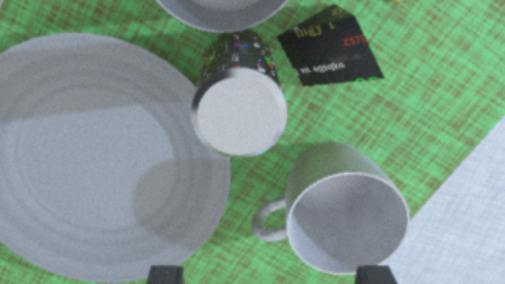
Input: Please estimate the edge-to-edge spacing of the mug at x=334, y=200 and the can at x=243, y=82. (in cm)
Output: 6.5 centimetres.
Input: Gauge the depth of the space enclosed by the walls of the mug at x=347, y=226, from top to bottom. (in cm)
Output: 7.2 centimetres.
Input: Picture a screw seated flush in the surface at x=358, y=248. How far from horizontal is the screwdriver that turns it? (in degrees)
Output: 5°.
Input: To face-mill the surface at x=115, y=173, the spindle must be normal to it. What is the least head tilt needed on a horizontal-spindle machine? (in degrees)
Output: 90°.
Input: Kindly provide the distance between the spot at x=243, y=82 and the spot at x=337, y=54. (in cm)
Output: 11.4 centimetres.
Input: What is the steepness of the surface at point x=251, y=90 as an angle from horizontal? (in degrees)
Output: 1°.
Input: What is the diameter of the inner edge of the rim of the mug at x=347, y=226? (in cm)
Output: 8.8 centimetres.
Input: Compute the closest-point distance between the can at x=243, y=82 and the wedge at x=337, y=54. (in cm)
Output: 0.9 centimetres.
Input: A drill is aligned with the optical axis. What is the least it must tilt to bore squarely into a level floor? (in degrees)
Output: 24°.
